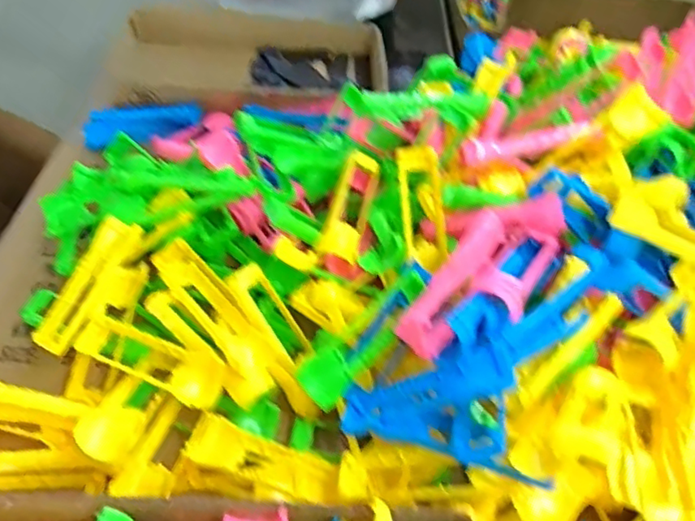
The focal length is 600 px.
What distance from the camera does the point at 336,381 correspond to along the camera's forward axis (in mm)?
569

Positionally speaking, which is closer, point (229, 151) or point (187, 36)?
point (229, 151)

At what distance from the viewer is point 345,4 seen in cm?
133.3

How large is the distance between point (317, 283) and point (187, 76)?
0.571 m

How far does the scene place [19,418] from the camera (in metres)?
0.581

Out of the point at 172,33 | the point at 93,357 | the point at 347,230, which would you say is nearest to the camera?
the point at 93,357

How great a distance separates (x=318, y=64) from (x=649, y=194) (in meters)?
0.630

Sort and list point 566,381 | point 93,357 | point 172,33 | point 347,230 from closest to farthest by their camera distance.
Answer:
1. point 566,381
2. point 93,357
3. point 347,230
4. point 172,33

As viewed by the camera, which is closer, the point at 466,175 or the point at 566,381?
the point at 566,381

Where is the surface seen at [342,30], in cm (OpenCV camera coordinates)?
(-0.9, -41.1, 106.9)

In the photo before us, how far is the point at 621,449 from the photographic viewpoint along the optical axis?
55.1 centimetres

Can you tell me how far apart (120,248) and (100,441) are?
0.729 ft

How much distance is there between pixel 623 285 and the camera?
0.599 m

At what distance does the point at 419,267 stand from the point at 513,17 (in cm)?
65.3

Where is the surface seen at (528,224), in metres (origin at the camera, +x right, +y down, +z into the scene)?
(0.193, -0.038, 0.637)

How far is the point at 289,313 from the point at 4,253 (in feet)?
1.329

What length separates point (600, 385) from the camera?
543 millimetres

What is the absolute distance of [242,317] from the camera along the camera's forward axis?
0.636 meters

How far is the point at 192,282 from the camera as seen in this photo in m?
0.661

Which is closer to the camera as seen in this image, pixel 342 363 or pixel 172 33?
pixel 342 363

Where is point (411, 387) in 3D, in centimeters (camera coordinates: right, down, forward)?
(5.7, 11.3, 53.3)

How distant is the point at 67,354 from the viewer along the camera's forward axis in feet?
2.053

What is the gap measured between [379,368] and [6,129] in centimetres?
121.8
